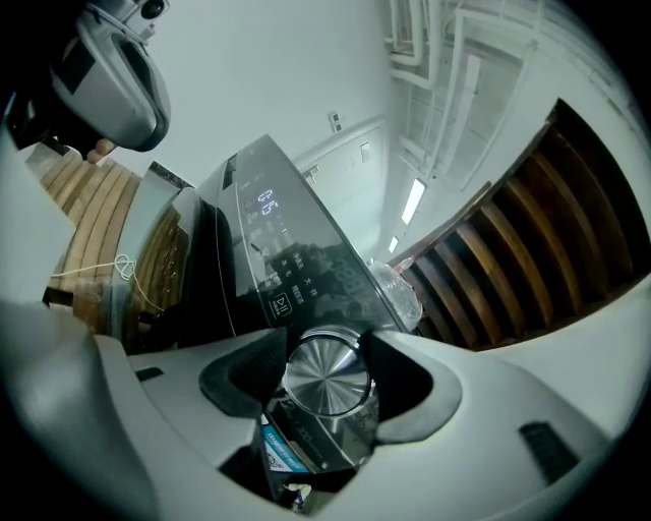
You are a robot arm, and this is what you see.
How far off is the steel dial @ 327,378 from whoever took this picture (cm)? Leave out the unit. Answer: 8.0
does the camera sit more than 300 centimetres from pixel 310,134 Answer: nope
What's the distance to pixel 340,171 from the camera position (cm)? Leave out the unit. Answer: 176.1
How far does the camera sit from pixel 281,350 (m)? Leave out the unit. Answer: 0.086
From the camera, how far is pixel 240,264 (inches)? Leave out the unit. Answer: 5.7
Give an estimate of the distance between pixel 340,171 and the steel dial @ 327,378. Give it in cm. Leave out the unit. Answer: 204.7
